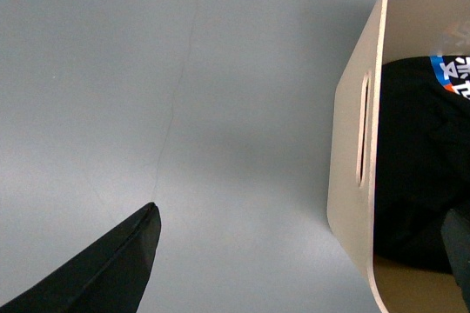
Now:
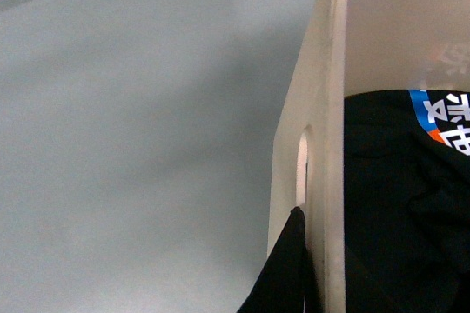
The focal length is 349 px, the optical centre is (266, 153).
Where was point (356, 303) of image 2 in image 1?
on the gripper
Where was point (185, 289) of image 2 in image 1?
[245, 195]
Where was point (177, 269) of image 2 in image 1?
[239, 181]
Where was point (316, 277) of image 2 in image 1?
on the gripper
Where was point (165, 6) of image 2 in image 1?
out of view
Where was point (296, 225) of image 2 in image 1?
on the gripper
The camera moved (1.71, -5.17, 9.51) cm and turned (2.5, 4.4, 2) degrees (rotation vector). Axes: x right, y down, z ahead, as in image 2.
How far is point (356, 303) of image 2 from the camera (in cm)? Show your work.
Match in image 1: it moves with the camera, so can't triangulate
Depth by eye ≈ 6.5 cm
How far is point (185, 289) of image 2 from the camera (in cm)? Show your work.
Match in image 1: (245, 195)
Lens distortion: small
With the camera's turn undone = (245, 195) rotated by (-2.5, -4.4, -2) degrees = (219, 212)
Parallax in y = 212 - 289 = -77 px
Pixels from centre = 212 - 153 = 59 px
Depth = (focal length · move down - pixels from centre · move ahead) / parallax = (349 · (-5.17) - 59 · 9.51) / (-77) = (-1804.33 - 561.09) / (-77) = -2365.42 / (-77) = 30.7 cm
